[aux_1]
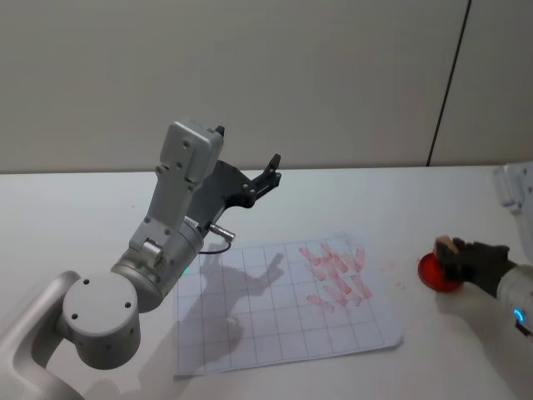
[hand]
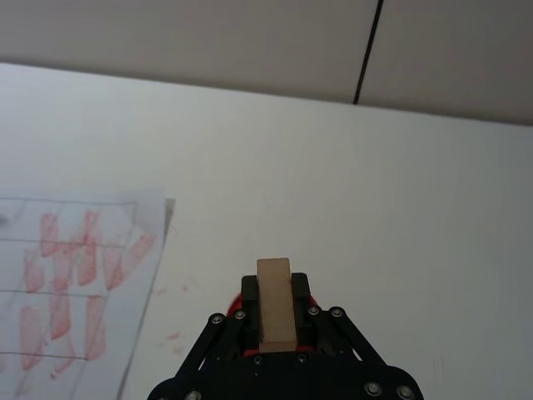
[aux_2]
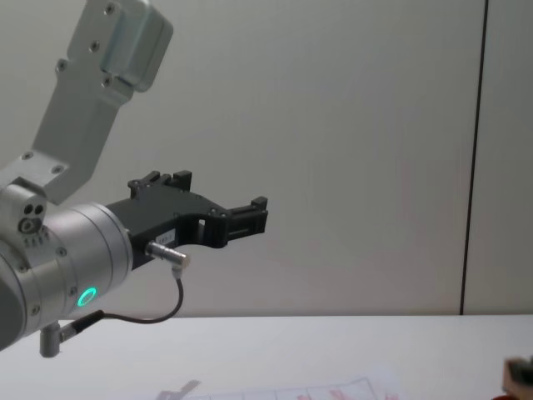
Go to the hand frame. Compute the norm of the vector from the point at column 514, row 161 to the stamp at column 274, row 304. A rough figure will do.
~28 centimetres
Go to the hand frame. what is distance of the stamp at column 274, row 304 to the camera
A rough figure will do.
~15 centimetres
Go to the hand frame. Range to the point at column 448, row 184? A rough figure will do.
~28 centimetres
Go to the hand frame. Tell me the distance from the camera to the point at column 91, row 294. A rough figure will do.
~23 centimetres
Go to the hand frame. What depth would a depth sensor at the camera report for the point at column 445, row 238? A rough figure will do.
~26 centimetres
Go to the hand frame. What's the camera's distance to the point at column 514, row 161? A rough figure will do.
~30 centimetres
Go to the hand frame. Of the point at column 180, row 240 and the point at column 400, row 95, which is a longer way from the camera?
The point at column 400, row 95
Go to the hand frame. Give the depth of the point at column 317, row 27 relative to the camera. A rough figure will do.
~32 centimetres
